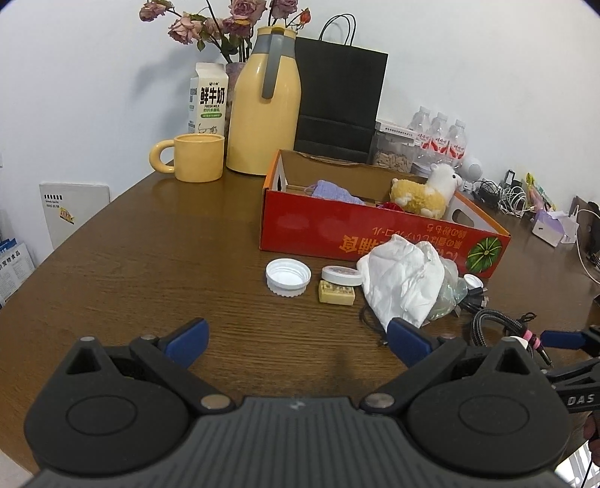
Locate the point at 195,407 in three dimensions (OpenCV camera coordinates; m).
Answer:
(-0.025, 0.038, 0.056)

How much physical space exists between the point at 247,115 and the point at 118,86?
0.561 metres

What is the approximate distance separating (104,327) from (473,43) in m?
1.056

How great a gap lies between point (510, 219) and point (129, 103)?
123.7cm

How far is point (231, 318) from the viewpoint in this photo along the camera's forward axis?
219 mm

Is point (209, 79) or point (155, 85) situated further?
point (155, 85)

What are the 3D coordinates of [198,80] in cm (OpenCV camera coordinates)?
(-21.6, -37.1, 50.0)

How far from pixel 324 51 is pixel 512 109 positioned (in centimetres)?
67.1

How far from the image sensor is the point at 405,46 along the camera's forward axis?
0.594 meters

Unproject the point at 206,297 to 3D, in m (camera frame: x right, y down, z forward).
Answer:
(-0.080, 0.041, 0.233)

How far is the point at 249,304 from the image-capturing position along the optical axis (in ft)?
0.776

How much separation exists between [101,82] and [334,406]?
104.0cm

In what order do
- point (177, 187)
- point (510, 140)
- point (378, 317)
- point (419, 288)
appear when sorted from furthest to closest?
point (510, 140), point (177, 187), point (378, 317), point (419, 288)

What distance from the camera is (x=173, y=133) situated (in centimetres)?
72.9

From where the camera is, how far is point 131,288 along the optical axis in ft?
0.732

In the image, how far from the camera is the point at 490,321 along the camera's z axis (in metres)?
0.255

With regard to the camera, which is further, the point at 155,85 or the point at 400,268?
the point at 155,85

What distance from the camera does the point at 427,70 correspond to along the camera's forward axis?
62.6cm

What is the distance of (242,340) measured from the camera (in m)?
0.200

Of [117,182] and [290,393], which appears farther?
[117,182]

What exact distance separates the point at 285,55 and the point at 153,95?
1.551 feet

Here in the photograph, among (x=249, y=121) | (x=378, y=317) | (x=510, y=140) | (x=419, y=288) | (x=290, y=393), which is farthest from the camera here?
(x=510, y=140)

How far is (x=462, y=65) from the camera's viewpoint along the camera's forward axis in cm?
60.3
